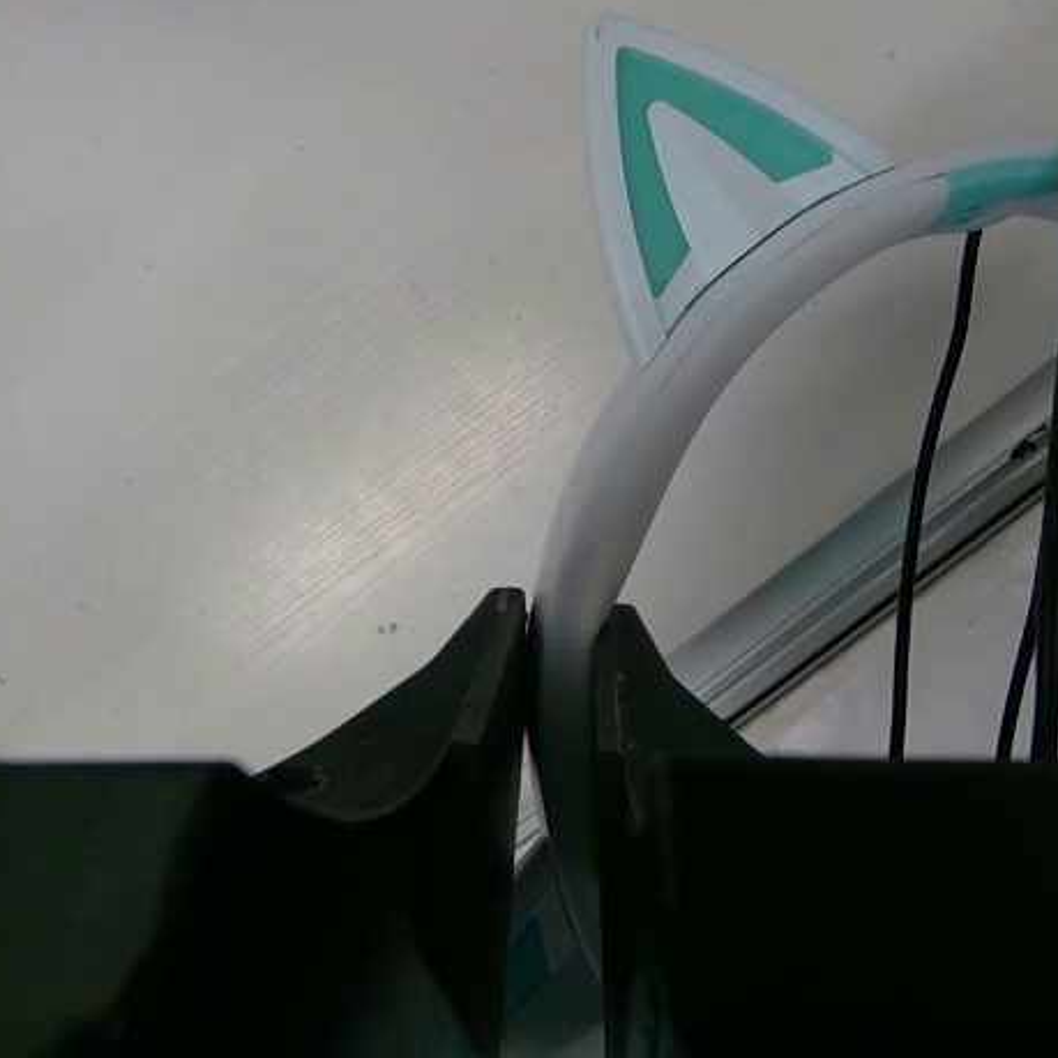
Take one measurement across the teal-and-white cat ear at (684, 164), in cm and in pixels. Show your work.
Actual size ≈ 3.8 cm
Opposite edges: (586, 43), (751, 248)
Apparent size = √((751 − 586)² + (248 − 43)²) = 263 px
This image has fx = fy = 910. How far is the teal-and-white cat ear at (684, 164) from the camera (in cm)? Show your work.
Distance from the camera = focal length × actual size / apparent size = 910 × 3.8 / 263 = 13.1 cm
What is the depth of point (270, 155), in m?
0.365
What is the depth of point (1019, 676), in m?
0.371
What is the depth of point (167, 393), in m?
0.376
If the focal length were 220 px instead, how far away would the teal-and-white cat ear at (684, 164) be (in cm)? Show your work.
Distance from the camera = focal length × actual size / apparent size = 220 × 3.8 / 263 = 3.2 cm
